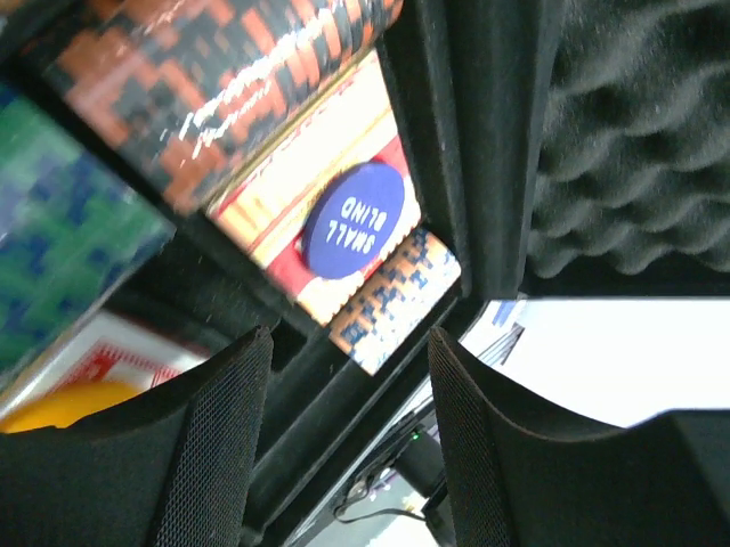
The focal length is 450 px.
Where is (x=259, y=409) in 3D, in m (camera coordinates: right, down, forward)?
(-0.032, 0.038, 0.129)

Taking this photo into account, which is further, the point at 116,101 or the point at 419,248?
the point at 419,248

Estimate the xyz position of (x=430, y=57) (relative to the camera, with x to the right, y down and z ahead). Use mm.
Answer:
(17, -62, 124)

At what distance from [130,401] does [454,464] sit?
0.231 feet

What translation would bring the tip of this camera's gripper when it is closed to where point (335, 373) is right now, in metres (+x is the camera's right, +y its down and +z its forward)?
(-0.011, 0.031, 0.088)

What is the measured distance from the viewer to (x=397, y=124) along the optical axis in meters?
0.152

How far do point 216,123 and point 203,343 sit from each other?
0.089 meters

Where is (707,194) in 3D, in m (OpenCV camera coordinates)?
(0.153, -0.038, 0.199)

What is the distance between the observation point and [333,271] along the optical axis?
167mm

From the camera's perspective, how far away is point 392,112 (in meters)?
0.147

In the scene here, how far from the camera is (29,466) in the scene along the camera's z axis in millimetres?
46

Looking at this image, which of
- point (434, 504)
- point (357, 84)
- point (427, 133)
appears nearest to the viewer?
point (357, 84)

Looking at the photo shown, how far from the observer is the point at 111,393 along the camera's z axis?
122 mm

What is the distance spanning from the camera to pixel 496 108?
13.8 cm

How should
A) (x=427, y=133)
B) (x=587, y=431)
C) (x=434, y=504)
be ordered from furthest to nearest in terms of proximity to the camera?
(x=434, y=504)
(x=427, y=133)
(x=587, y=431)

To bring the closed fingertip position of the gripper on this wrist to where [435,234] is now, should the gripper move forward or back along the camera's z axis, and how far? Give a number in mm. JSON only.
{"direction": "forward", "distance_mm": 74}

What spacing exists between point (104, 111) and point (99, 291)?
33mm

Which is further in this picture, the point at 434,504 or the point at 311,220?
the point at 434,504

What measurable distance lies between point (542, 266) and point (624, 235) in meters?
0.049

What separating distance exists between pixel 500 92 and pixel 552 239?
14.4 centimetres

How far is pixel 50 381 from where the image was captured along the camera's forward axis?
4.28 inches

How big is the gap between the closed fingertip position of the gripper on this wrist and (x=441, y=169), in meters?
0.073

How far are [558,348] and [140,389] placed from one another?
0.712m

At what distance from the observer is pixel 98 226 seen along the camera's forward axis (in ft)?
0.245

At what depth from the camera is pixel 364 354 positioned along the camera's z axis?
0.203 meters

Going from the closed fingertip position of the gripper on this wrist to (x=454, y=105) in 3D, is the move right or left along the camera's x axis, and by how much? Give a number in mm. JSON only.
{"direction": "right", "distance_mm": 35}
